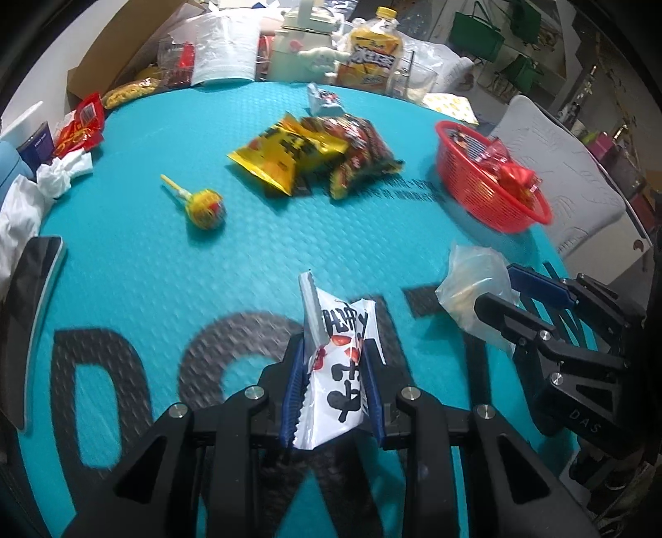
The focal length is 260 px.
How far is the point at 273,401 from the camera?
73mm

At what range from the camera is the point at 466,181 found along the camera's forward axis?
0.210 metres

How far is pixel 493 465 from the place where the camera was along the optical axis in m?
0.042

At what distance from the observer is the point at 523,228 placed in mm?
216

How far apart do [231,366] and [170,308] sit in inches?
1.88

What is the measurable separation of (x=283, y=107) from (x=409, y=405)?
323mm

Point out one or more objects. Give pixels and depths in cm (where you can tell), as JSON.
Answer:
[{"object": "yellow lollipop", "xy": [203, 205], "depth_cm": 13.3}, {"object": "phone", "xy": [33, 290]}, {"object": "yellow snack bag", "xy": [286, 153], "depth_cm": 16.6}, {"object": "dark red peanut bag", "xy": [360, 153], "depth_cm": 17.9}, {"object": "white peanut packet", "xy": [337, 364], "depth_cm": 9.4}, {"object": "teal counter", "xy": [137, 290], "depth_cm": 11.8}]

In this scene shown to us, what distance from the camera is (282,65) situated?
273 millimetres

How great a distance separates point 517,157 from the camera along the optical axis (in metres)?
0.493

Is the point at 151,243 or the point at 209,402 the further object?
the point at 151,243

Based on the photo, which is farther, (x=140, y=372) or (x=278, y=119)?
(x=278, y=119)

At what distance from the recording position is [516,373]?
0.153 meters

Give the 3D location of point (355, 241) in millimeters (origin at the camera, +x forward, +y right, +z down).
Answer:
(176, 18, -27)

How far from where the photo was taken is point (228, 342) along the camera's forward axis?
12.1cm

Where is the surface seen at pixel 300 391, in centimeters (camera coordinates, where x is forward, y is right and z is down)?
(8.6, -1.1, 4.0)

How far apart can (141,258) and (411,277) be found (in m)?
0.182

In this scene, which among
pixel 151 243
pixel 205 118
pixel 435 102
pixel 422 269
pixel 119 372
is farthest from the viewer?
pixel 435 102

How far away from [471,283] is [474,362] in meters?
0.059
